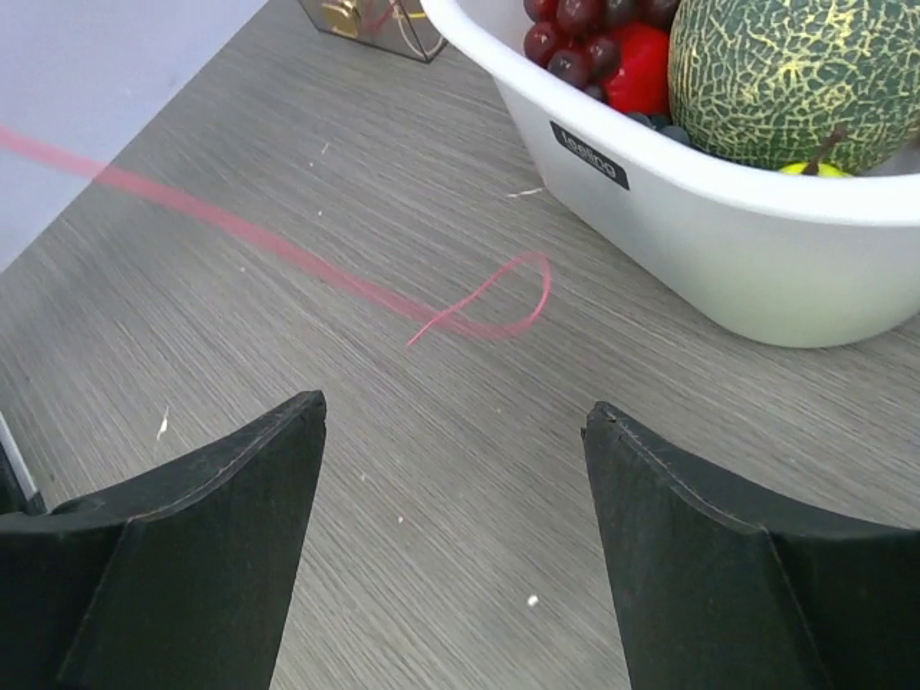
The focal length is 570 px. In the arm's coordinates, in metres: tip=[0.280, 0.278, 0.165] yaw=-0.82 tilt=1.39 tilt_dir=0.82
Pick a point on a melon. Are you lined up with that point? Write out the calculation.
Melon: at (768, 75)
Going straight down, the gripper lands at: (562, 522)
Offset right in the image: about 0.114 m
Offset up in the image: about 0.141 m
Image right, in the arm's axes = (cos(yaw), sin(yaw)) = (cos(-0.82), sin(-0.82)) = (0.682, -0.731)
Image up, in the arm's axes = (-sin(yaw), cos(yaw)) = (0.731, 0.682)
Move = offset right * image right + offset up * image up = 0.114 * (0.682, -0.731) + 0.141 * (0.731, 0.682) = (0.181, 0.013) m
New position = tip + move = (0.280, 0.278) + (0.181, 0.013) = (0.461, 0.291) m
Length of the move = sqrt(0.181^2 + 0.013^2) = 0.181 m
Lined up (within 0.02 m)? 0.181 >= 0.02, so no
